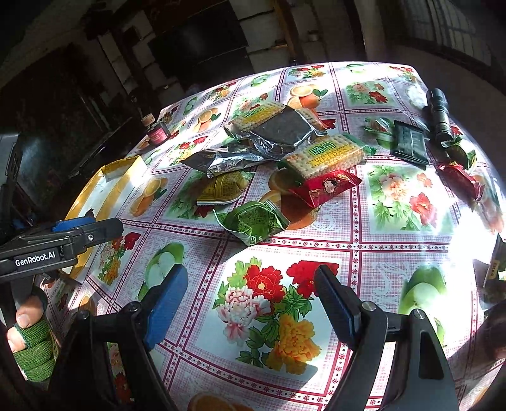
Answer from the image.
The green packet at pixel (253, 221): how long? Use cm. It measures roughly 5.2cm.
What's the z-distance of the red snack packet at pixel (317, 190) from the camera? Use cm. Depth: 17.0cm.
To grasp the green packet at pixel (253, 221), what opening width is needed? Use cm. 3.7cm
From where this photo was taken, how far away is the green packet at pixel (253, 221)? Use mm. Its depth is about 167mm.
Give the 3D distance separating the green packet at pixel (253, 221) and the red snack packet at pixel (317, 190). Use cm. The distance is about 6.4cm.
